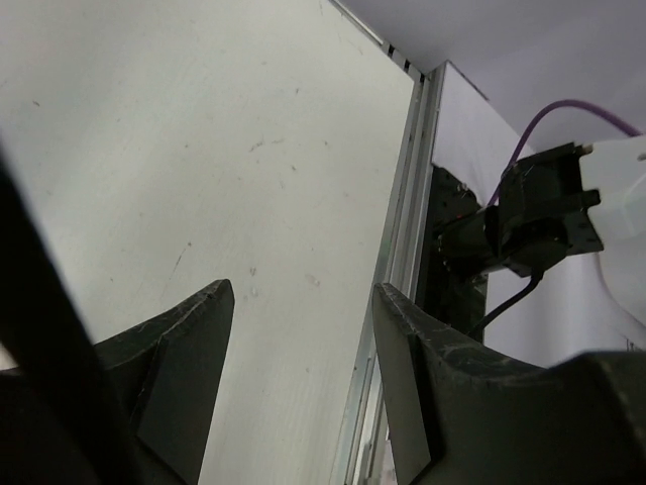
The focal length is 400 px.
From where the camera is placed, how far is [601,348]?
581 millimetres

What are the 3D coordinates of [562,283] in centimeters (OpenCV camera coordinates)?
(35.8, 5.4, 56.8)

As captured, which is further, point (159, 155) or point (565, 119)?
point (565, 119)

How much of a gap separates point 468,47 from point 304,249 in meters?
0.40

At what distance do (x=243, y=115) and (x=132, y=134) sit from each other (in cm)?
9.2

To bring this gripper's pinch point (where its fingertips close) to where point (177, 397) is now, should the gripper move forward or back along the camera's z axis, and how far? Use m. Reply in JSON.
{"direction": "back", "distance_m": 0.056}

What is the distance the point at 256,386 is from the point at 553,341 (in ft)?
1.40

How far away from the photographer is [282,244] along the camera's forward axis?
304mm

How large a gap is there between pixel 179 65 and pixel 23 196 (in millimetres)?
149

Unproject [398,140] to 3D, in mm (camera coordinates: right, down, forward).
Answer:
(90, -115, 432)

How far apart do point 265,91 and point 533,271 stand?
276 mm

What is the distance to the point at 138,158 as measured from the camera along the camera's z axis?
0.850ft

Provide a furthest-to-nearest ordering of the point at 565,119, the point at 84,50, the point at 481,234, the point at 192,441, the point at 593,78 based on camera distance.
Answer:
the point at 565,119, the point at 593,78, the point at 481,234, the point at 84,50, the point at 192,441

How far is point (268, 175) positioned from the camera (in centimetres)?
31.7

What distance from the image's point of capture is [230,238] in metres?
0.28

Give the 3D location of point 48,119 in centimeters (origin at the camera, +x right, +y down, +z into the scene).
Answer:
(-15.9, -7.6, 23.4)

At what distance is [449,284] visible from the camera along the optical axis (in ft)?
1.30

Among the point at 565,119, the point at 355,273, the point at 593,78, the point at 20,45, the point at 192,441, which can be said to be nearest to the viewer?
the point at 192,441

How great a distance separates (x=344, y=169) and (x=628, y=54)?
0.41 m

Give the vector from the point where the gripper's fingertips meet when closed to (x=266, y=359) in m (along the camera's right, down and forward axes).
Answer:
(-0.028, 0.060, 0.120)

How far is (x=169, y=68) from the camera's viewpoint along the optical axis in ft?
0.96

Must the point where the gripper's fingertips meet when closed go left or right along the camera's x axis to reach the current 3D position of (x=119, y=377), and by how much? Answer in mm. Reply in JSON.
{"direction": "left", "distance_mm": 28}

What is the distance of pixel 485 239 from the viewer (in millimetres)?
360

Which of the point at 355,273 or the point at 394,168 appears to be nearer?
the point at 355,273

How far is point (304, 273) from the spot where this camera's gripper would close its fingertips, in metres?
0.16

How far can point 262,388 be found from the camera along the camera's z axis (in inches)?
10.28

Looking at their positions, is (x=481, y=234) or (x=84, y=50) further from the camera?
(x=481, y=234)
